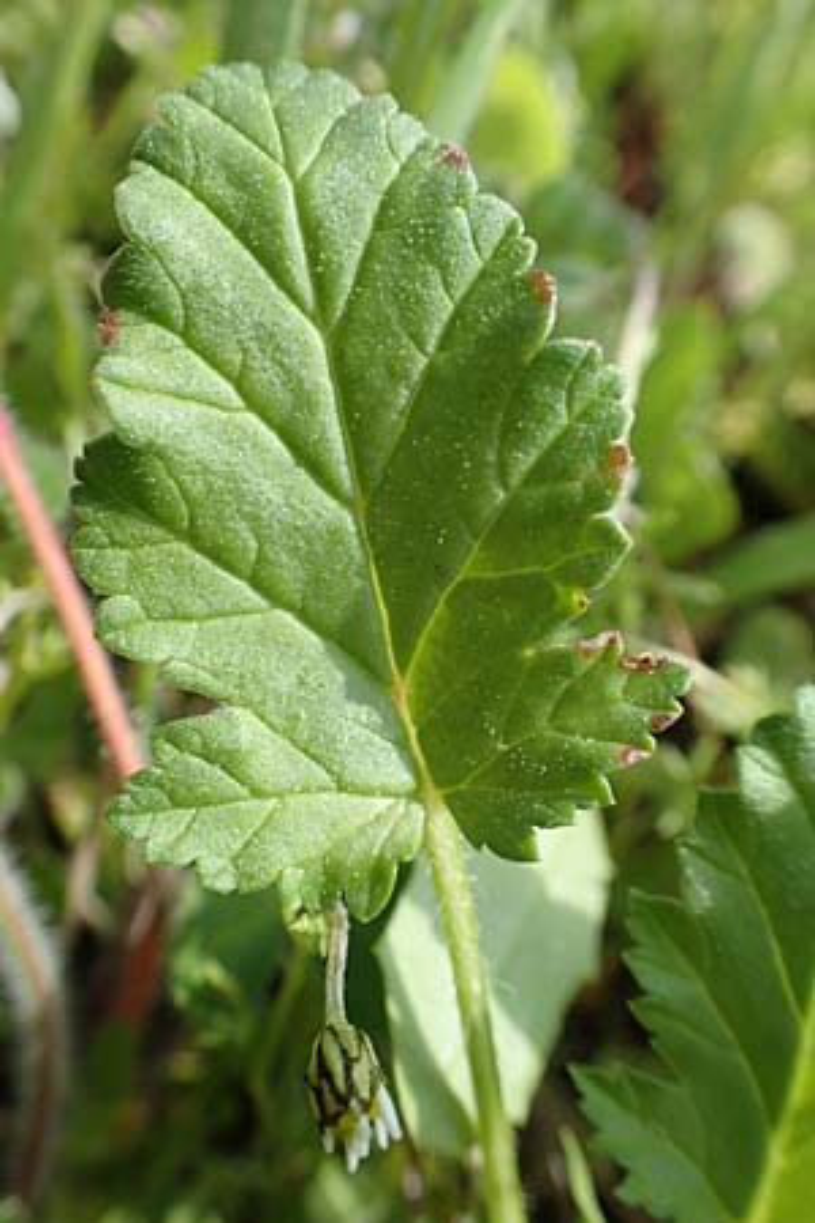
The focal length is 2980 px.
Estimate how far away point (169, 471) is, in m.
0.14
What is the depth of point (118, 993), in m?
0.18
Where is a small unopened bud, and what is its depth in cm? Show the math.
Position in the image: (349, 1069)
Edges: (335, 906), (357, 1167)
Size in the image = √((357 - 335)² + (1167 - 906)²) = 262 px
Physical size ≈ 1.2 cm
Depth = focal length × physical size / size in the image = 2980 × 1.2 / 262 = 13.6 cm
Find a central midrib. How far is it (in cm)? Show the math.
Position in the image: (359, 501)
Edges: (278, 126), (425, 805)
Size in the image = √((425 - 278)² + (805 - 126)²) = 695 px
Physical size ≈ 3.4 cm
Depth = focal length × physical size / size in the image = 2980 × 3.4 / 695 = 14.6 cm
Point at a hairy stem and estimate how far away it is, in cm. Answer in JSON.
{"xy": [335, 963], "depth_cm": 14.4}
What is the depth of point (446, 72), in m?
0.18
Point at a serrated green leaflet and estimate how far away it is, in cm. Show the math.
Position in the image: (351, 498)
Edges: (286, 66), (384, 898)
Size in the image = √((384 - 286)² + (898 - 66)²) = 838 px
Physical size ≈ 4.0 cm
Depth = focal length × physical size / size in the image = 2980 × 4.0 / 838 = 14.2 cm
